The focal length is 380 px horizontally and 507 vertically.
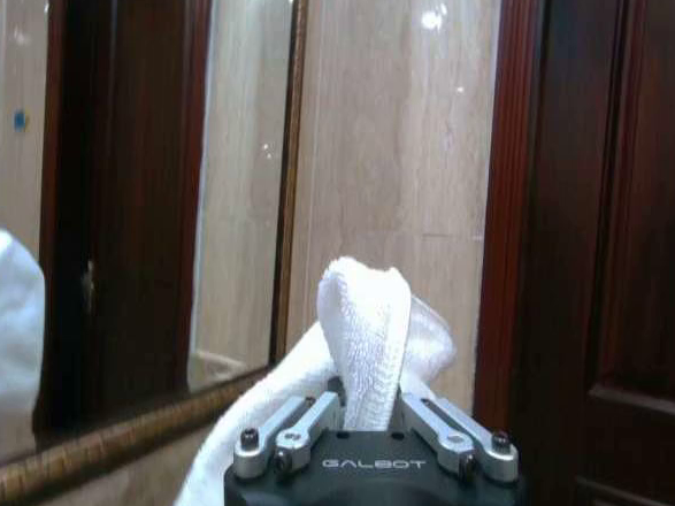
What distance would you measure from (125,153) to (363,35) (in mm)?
968

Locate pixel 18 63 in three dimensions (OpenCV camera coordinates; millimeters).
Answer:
(-1267, -564, 1530)

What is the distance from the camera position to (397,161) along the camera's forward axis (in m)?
0.81

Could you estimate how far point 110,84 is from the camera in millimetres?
1424

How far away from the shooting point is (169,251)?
3.343 feet

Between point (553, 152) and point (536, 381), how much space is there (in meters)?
0.35

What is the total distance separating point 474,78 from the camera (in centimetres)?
74.6

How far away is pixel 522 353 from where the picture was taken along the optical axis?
2.448ft

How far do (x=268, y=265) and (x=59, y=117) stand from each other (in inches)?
42.14

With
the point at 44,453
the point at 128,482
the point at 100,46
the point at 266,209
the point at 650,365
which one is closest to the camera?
the point at 44,453

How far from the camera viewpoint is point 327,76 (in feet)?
2.96

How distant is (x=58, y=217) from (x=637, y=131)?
1794 mm

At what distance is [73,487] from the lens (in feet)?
1.43

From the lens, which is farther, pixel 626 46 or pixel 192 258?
pixel 192 258

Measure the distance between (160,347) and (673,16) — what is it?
50.52 inches

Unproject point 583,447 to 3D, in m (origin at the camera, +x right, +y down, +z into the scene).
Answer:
(0.475, 0.282, 0.702)

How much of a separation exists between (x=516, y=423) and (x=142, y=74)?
4.659 feet

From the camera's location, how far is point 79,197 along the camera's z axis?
1.46 meters

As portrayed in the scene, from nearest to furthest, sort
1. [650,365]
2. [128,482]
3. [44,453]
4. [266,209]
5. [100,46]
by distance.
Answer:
1. [44,453]
2. [128,482]
3. [650,365]
4. [266,209]
5. [100,46]

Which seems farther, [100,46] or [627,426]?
[100,46]

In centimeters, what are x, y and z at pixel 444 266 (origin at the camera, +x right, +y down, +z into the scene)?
(21.6, 2.0, 74.7)

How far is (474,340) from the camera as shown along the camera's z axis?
0.71 m

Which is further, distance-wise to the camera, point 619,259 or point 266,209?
point 266,209
